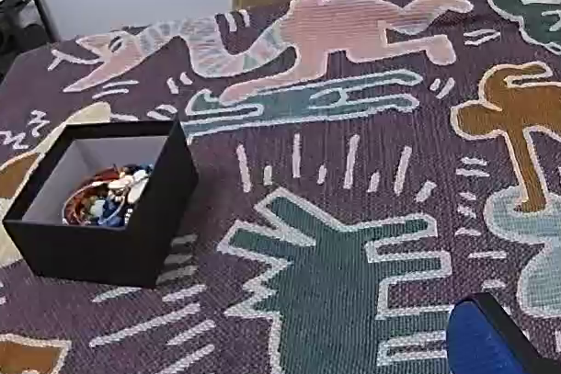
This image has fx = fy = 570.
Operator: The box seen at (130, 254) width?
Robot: 12.5 centimetres
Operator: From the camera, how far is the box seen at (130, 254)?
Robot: 36.0 centimetres
